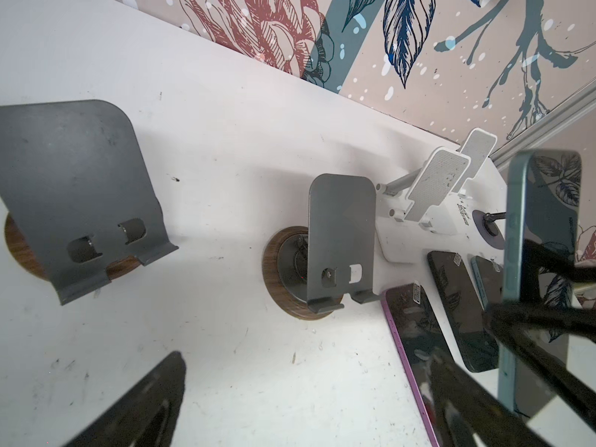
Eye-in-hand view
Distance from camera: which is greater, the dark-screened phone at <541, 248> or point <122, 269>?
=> Point <122, 269>
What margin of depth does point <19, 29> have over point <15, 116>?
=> 0.128m
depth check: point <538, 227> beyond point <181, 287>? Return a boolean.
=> False
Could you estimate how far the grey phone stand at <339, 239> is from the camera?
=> 0.201m
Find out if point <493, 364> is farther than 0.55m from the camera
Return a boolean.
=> False
